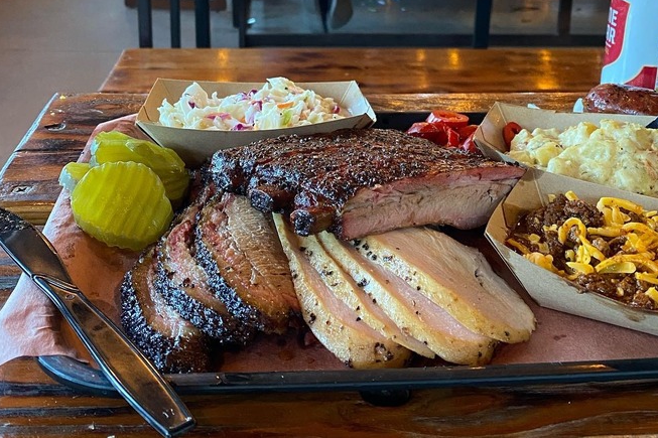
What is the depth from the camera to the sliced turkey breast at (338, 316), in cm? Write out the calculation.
Edge pixels: (273, 218), (407, 361)
True size across the view ≈ 8.1 cm
Size in pixels = sqrt((407 - 273)^2 + (361 - 218)^2) = 196 px
Focal length ≈ 680 px
Distance = focal length * true size / size in pixels = 680 * 8.1 / 196 = 28.1 cm
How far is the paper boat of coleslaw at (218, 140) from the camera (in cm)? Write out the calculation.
Edge pixels: (135, 119), (374, 122)
True size across the view ≈ 15.2 cm
Size in pixels = sqrt((374 - 135)^2 + (122 - 119)^2) = 239 px
Distance = focal length * true size / size in pixels = 680 * 15.2 / 239 = 43.2 cm
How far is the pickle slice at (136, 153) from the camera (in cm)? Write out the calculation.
Edge pixels: (92, 139), (188, 183)
True size across the view ≈ 6.0 cm
Size in pixels = sqrt((188 - 92)^2 + (183 - 139)^2) = 106 px
Distance = focal length * true size / size in pixels = 680 * 6.0 / 106 = 38.5 cm
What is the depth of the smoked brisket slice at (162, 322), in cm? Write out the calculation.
Edge pixels: (140, 255), (205, 370)
True size across the view ≈ 5.6 cm
Size in pixels = sqrt((205 - 140)^2 + (370 - 255)^2) = 132 px
Distance = focal length * true size / size in pixels = 680 * 5.6 / 132 = 28.8 cm
